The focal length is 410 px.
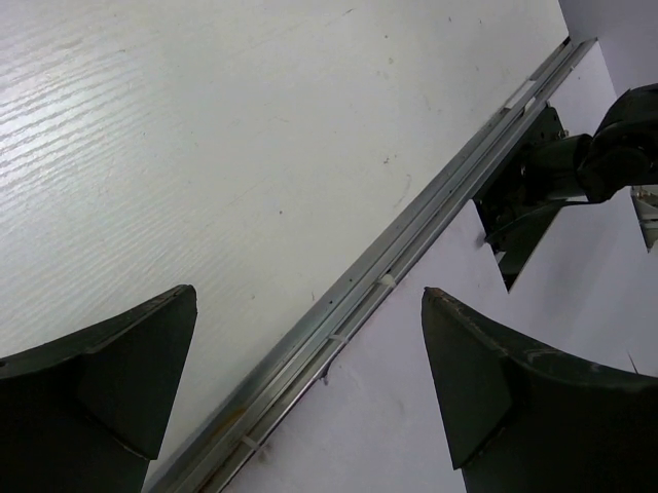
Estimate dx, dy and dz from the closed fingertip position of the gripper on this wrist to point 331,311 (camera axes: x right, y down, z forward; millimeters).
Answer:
(13, 29, 153)

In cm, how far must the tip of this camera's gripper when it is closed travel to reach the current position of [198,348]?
12.3

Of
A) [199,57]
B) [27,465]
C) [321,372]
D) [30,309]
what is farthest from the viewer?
[321,372]

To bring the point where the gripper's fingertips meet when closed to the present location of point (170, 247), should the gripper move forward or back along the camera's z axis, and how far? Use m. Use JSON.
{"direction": "forward", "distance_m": 0.084}

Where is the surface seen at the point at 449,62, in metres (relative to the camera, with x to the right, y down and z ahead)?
(0.123, -0.180, 0.382)

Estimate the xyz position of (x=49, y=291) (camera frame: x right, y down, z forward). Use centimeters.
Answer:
(-13.5, 2.0, 19.9)

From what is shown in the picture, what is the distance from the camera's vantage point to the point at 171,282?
233 millimetres

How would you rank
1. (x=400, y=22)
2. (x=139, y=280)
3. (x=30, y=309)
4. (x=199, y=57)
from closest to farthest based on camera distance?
(x=30, y=309) < (x=139, y=280) < (x=199, y=57) < (x=400, y=22)

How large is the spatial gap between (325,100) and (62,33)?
165 millimetres

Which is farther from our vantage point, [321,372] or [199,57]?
[321,372]

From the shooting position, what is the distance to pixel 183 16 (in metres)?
0.24

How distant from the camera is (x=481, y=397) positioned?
9.3cm

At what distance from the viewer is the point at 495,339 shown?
93 mm

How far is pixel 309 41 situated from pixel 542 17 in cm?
36.5

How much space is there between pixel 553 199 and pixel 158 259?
1.308 ft

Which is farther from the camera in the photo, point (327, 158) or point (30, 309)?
point (327, 158)

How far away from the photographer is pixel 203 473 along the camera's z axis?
244mm

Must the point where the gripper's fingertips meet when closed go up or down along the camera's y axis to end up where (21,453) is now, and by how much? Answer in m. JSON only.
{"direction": "down", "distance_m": 0.017}

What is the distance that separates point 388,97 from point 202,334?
0.24 m

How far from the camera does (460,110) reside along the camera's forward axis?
38.9 cm

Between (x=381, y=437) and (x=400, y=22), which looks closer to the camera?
(x=381, y=437)

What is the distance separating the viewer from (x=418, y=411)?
344mm

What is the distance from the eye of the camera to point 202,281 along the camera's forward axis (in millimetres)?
243

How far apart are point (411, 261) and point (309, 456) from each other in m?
0.17

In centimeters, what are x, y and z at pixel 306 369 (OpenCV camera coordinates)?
(-1.0, 8.4, 28.7)

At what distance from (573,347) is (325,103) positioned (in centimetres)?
46.4

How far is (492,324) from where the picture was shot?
0.10 m
